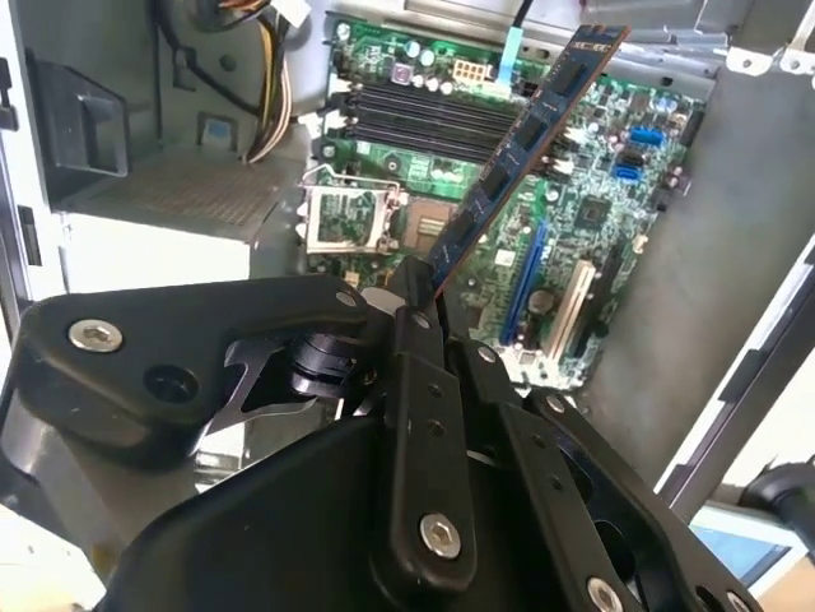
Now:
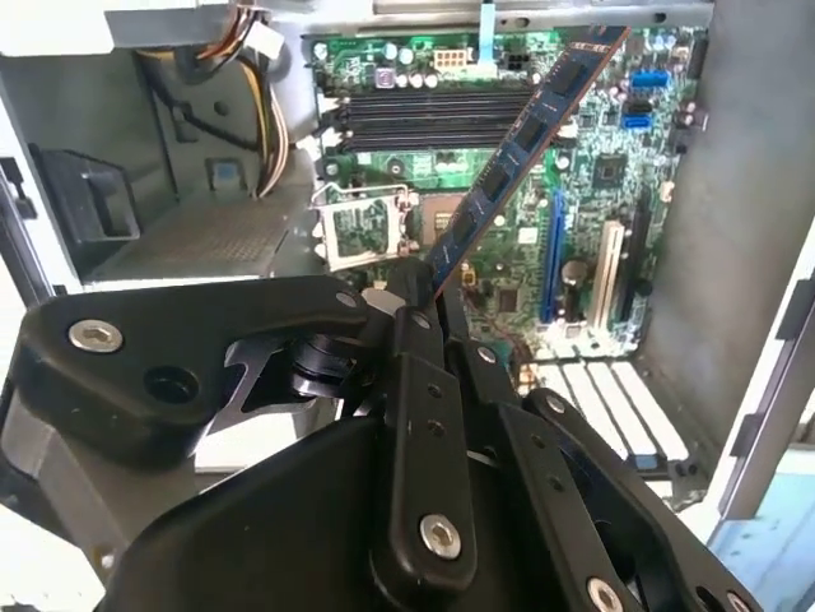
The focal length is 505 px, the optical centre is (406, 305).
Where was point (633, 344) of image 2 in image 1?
[579, 381]
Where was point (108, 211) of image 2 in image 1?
[97, 140]
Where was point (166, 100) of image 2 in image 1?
[171, 41]
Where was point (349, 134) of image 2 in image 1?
[354, 120]
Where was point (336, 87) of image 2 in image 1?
[351, 71]
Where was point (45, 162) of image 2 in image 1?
[39, 73]
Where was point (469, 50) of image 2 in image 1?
[488, 67]
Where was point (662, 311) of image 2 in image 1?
[613, 355]
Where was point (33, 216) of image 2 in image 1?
[14, 127]
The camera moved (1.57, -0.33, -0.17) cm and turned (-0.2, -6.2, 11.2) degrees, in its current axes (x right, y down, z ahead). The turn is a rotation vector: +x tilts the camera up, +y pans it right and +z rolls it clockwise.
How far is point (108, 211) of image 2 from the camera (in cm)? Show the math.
In image 1: (97, 140)
Lens distortion: small
With the camera's turn undone = (97, 140) rotated by (0.2, 6.2, -11.2) degrees = (143, 202)
Shift in x = 143 - 108 = 35 px
Pixels from centre = 143 - 406 = -263 px
Depth = (focal length · move right - pixels from centre · move ahead) / shift = (505 · 1.57 - (-263) · (-0.17)) / 35 = (792.85 - 44.71) / 35 = 748.14 / 35 = 21.4 cm
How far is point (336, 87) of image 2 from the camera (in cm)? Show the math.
In image 1: (351, 71)
Lens distortion: small
With the camera's turn undone = (351, 71) rotated by (0.2, 6.2, -11.2) degrees = (361, 81)
Shift in x = 361 - 336 = 25 px
Pixels from centre = 361 - 406 = -45 px
Depth = (focal length · move right - pixels from centre · move ahead) / shift = (505 · 1.57 - (-45) · (-0.17)) / 25 = (792.85 - 7.65) / 25 = 785.2 / 25 = 31.4 cm
